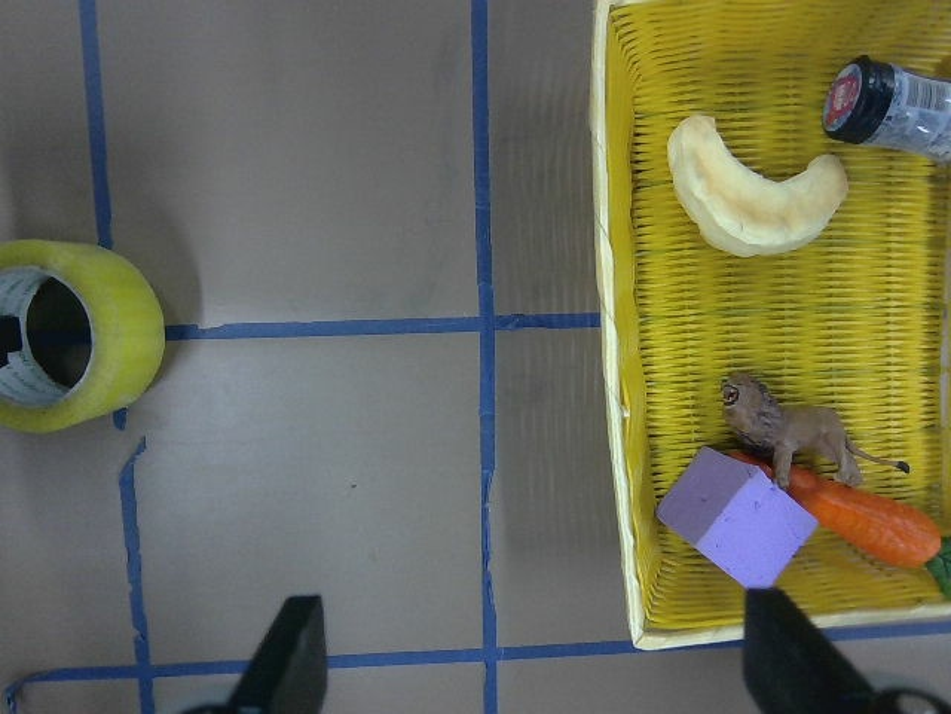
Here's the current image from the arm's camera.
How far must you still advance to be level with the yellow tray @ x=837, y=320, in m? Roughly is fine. 0.31 meters
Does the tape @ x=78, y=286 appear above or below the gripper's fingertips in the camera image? above
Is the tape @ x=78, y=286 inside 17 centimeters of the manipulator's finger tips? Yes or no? no
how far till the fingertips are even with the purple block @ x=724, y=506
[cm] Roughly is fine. 24 centimeters
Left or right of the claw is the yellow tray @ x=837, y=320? right
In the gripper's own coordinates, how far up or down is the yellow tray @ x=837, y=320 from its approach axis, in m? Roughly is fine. up: 0.05 meters
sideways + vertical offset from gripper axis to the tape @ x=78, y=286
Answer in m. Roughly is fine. left: 0.23 meters, up: 0.07 meters
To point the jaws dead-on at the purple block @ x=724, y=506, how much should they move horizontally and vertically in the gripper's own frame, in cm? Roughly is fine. right: 13 centimeters, down: 5 centimeters
